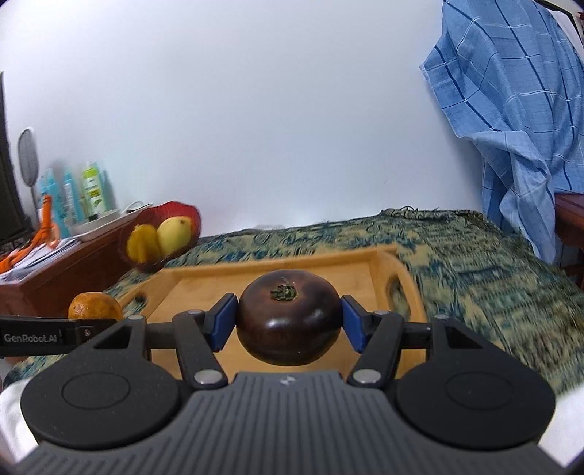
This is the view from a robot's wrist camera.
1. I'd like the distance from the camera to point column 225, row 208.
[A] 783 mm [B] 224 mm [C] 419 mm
A
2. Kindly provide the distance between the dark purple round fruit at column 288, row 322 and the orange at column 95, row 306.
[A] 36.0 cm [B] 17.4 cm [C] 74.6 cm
B
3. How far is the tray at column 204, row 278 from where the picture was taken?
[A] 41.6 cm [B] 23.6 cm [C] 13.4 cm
A
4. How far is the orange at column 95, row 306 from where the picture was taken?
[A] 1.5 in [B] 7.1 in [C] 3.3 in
B
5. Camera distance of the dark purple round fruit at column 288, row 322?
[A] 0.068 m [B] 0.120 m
B
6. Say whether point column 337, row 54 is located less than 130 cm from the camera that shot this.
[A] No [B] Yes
B
